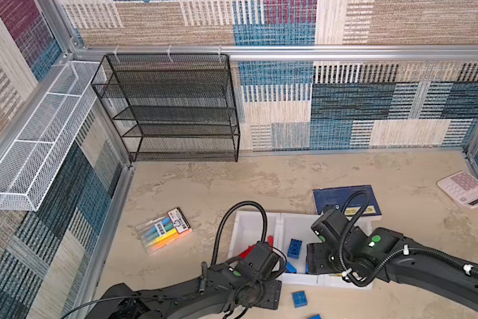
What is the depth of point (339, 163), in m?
1.201
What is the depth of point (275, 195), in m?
1.115
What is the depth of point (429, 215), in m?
1.063
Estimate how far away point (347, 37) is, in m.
0.955
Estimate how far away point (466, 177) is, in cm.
113.5
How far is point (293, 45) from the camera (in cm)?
97.0
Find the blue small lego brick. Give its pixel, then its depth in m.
(299, 298), 0.893 m
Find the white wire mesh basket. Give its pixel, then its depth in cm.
(19, 177), 71.8 cm
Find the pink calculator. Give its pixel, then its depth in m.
(472, 192), 1.088 m
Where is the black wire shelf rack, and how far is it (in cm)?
(160, 106), 111.2 cm
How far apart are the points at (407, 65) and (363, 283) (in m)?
0.704
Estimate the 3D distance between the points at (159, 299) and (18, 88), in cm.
60.7
